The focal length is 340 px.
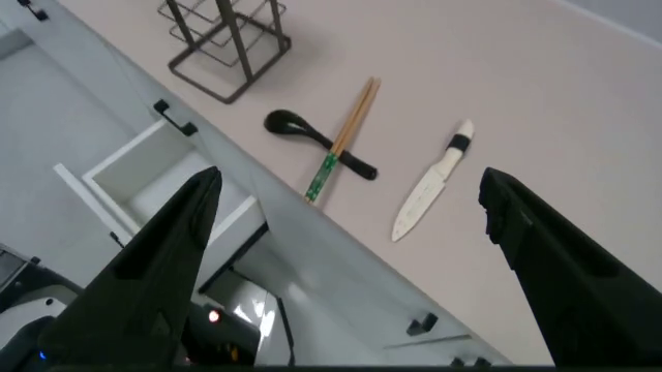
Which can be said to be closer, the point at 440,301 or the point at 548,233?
the point at 548,233

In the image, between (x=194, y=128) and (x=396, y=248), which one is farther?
(x=194, y=128)

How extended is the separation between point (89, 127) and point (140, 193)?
2.115 ft

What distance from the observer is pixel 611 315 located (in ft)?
0.212

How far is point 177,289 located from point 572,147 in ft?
1.606

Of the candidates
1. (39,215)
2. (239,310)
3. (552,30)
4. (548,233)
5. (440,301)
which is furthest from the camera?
(39,215)

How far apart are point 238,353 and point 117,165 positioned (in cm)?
53.6

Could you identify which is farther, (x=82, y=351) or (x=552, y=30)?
(x=552, y=30)

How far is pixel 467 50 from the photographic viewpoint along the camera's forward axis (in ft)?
1.585

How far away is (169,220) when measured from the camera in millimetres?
92

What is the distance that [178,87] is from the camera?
44.1 cm

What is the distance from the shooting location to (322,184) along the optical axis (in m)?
0.380

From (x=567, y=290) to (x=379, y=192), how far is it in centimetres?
31.1

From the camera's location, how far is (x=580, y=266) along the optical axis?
8.1 centimetres

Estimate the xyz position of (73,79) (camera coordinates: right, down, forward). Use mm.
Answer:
(-991, -413, 1312)

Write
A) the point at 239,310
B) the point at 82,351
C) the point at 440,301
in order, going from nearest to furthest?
the point at 82,351 < the point at 440,301 < the point at 239,310

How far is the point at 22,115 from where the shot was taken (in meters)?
1.290

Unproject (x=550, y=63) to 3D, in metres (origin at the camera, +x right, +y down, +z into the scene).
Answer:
(0.318, -0.174, 0.480)

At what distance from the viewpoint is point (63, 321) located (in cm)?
6.5

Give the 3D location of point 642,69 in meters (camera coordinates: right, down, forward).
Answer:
(0.453, -0.166, 0.484)

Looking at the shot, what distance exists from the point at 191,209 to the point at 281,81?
379 mm

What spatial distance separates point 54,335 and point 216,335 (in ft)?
2.900

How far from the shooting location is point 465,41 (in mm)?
490
